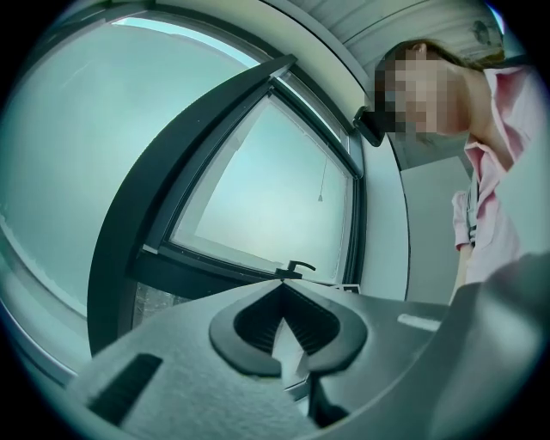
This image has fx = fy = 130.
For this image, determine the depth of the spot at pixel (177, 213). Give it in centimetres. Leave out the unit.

25.0

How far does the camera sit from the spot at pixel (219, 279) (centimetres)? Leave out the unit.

27.4

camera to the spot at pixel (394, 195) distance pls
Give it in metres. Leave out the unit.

0.643

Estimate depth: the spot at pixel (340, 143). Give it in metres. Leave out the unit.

0.678

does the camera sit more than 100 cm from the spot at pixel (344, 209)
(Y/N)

N

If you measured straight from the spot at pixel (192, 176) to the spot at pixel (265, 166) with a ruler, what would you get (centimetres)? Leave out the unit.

28.8

